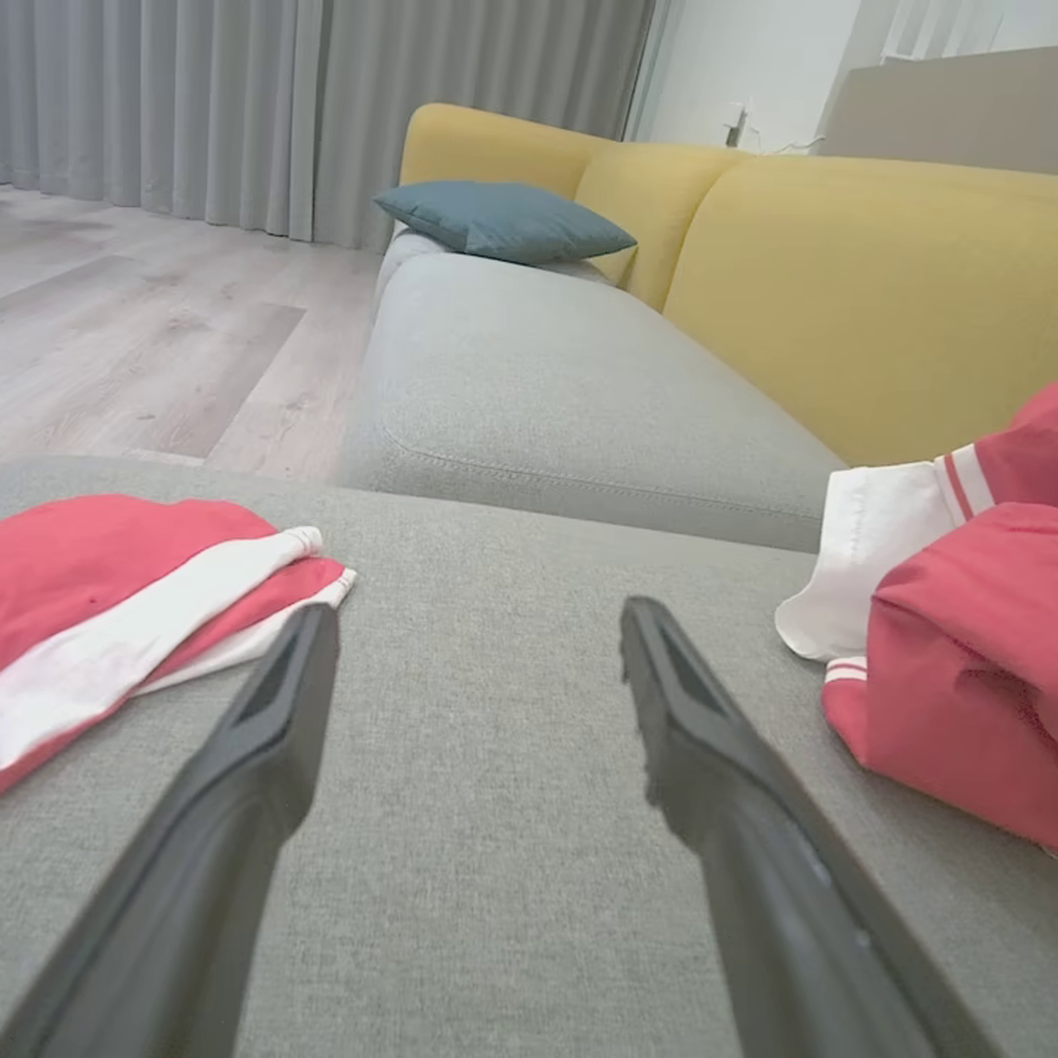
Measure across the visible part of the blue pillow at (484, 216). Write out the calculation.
Actual span ~ 64.8 cm
Endpoints: (377, 196), (633, 245)
Span in the image = sqrt((633 - 377)**2 + (245 - 196)**2) = 261 px
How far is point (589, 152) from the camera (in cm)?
259.7
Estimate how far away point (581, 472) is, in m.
0.64
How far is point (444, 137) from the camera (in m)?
2.58
